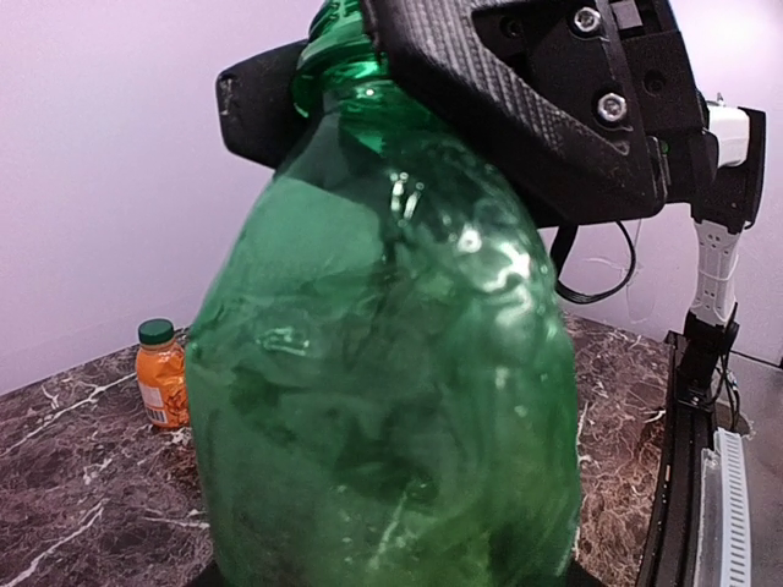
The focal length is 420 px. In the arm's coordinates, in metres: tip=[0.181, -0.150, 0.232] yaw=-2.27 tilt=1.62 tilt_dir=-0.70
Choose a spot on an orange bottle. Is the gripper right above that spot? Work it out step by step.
Orange bottle: at (162, 378)
Where the gripper would land: (391, 517)
Offset right in the picture: about -0.222 m
Offset up in the picture: about 0.269 m
Picture right, in the arm's axes = (cos(yaw), sin(yaw)) = (cos(-2.27), sin(-2.27)) = (-0.644, -0.765)
Picture up, in the arm's axes = (-sin(yaw), cos(yaw)) = (0.765, -0.644)
Move = offset right * picture right + offset up * picture up = -0.222 * (-0.644, -0.765) + 0.269 * (0.765, -0.644) = (0.349, -0.003) m
Goal = tip + move = (0.181, -0.150) + (0.349, -0.003) = (0.530, -0.153) m
Distance to move = sqrt(0.349^2 + (-0.003)^2) = 0.349 m
Lined up (within 0.02 m)? 0.349 >= 0.02, so no
